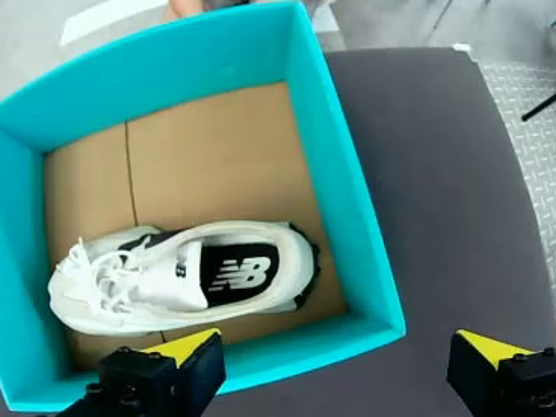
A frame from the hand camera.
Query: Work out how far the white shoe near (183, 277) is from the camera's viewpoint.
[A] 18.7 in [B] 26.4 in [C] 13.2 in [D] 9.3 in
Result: D
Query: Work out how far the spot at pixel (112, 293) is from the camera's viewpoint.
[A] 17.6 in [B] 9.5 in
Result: B
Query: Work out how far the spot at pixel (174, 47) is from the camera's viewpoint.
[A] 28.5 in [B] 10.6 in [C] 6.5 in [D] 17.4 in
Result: B
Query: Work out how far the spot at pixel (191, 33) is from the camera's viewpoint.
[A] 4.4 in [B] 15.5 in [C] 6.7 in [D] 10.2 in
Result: D
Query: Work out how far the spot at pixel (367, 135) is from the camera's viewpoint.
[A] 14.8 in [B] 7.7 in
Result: A
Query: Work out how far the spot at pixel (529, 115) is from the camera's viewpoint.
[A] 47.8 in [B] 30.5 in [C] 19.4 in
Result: A
